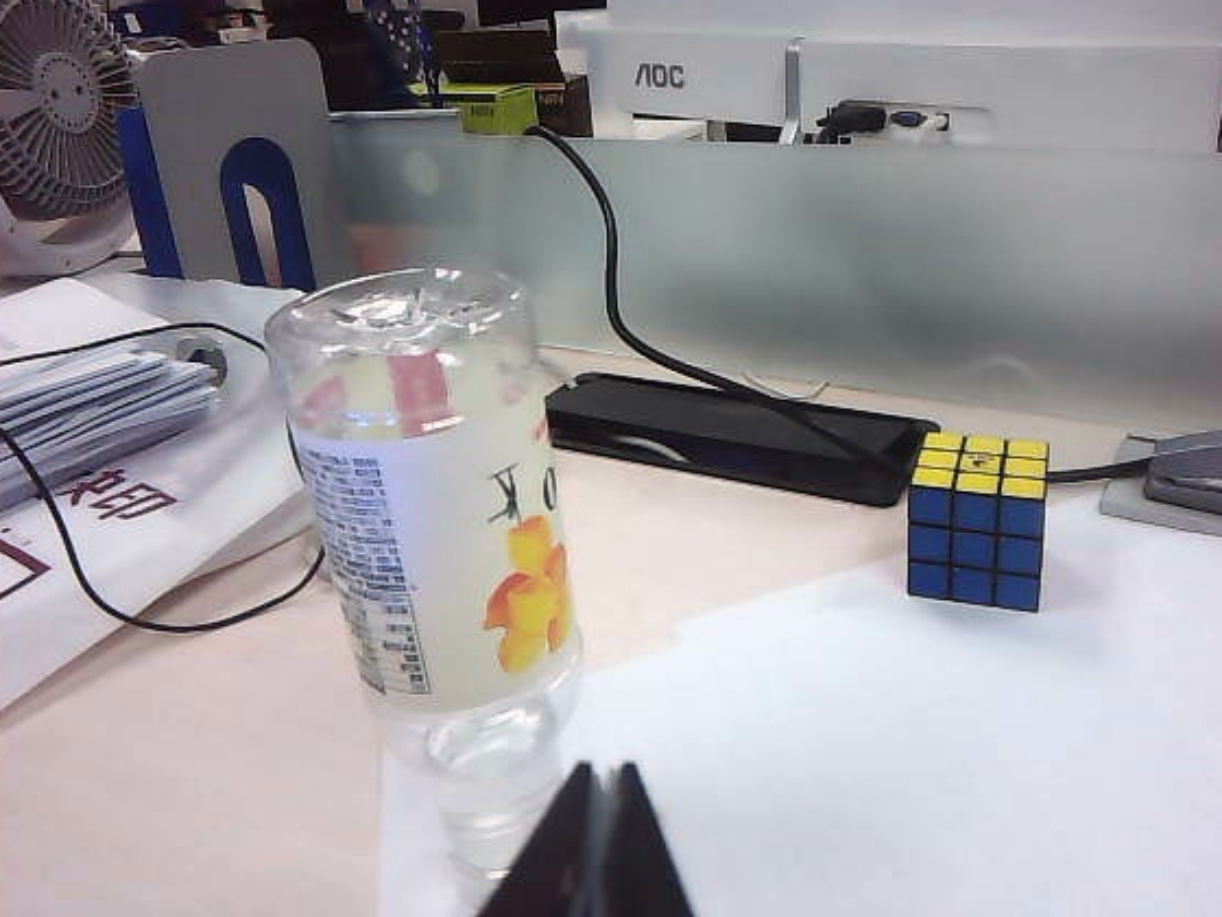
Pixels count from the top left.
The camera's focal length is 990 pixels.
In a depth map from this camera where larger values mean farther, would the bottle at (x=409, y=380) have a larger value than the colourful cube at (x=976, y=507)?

no

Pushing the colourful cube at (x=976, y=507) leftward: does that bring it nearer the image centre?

yes

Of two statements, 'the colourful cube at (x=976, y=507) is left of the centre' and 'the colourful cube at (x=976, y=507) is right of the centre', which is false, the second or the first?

the first

